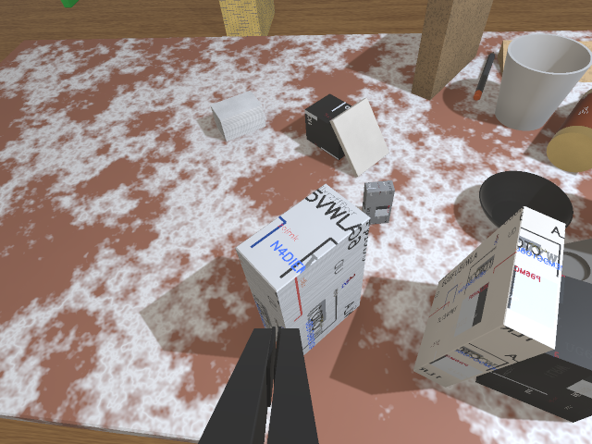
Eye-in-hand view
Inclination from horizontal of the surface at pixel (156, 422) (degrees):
0 deg
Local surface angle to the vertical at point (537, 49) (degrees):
9 deg
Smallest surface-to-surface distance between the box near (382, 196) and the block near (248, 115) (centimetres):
20.8 cm
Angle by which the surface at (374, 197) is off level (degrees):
90 deg
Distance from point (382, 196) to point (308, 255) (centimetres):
17.4 cm
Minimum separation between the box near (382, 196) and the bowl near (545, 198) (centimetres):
9.1 cm
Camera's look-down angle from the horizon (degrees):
52 deg
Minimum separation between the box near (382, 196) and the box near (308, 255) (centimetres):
7.6 cm
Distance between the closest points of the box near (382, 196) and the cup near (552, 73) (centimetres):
21.5 cm
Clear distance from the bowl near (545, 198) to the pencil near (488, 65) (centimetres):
17.0 cm
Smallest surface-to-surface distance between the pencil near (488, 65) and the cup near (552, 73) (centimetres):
2.4 cm
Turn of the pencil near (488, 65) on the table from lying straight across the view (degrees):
63 deg
